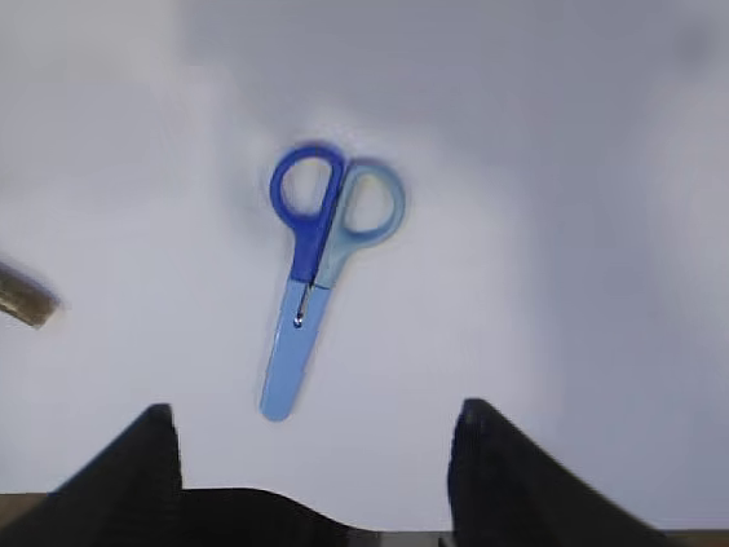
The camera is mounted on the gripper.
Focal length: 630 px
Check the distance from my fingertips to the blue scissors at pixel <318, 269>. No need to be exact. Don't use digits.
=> Fourteen centimetres.
